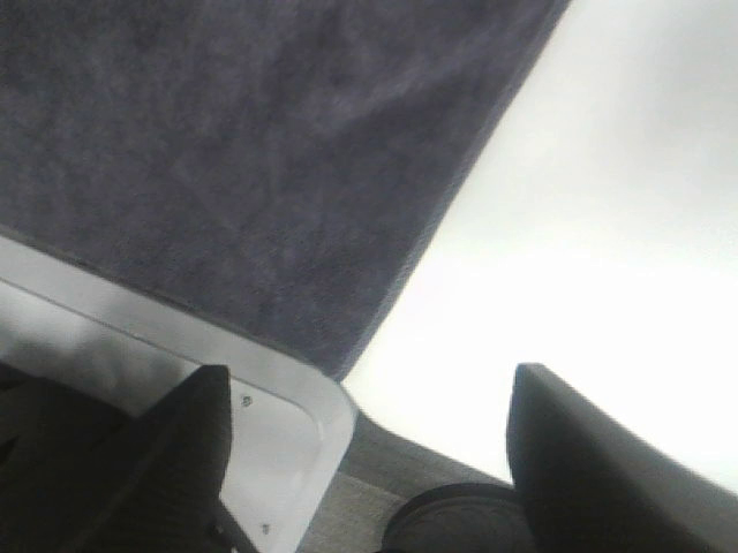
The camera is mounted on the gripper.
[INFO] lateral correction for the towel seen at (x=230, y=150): Left
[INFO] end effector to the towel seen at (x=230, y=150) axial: 0.151m
